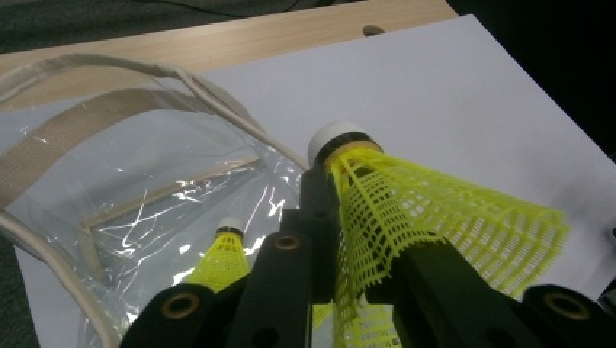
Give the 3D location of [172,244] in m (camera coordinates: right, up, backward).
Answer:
(-0.133, -0.069, -0.307)

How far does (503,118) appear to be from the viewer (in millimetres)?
530

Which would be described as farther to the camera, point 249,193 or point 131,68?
point 249,193

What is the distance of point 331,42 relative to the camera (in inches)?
20.84

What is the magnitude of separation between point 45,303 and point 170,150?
175 mm

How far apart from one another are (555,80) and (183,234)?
3.234ft

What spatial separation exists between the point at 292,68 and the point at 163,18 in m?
1.151

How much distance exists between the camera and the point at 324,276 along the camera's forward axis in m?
0.081

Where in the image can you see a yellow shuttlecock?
(406, 218)

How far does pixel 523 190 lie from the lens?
0.468 meters

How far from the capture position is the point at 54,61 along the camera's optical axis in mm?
198

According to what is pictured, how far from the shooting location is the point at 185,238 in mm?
312

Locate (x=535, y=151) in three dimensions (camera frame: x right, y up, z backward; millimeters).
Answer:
(372, 37, -514)

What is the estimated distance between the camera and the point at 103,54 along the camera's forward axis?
0.191 m

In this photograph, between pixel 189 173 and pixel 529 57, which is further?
pixel 529 57

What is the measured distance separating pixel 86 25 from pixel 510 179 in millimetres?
1471

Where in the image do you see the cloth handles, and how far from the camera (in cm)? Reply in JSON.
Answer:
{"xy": [109, 102], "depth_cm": 23.5}

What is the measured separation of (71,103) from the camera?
34.0cm

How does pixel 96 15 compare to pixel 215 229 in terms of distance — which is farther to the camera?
pixel 96 15
